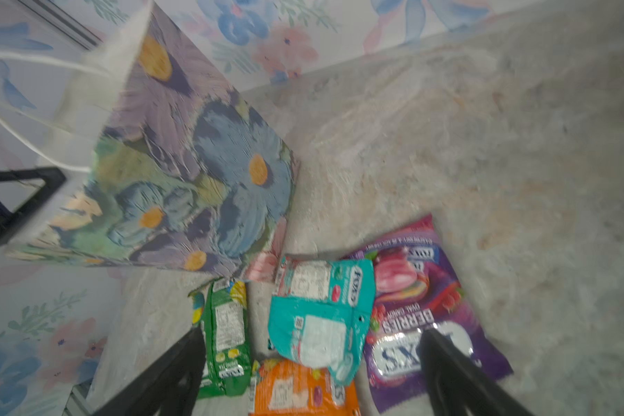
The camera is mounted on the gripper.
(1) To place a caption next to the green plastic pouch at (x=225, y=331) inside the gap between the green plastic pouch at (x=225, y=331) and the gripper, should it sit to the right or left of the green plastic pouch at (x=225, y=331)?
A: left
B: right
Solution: B
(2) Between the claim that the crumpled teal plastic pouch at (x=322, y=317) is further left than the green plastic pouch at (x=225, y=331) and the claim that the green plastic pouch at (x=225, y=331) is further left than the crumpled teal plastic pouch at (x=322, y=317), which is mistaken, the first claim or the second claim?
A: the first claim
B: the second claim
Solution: A
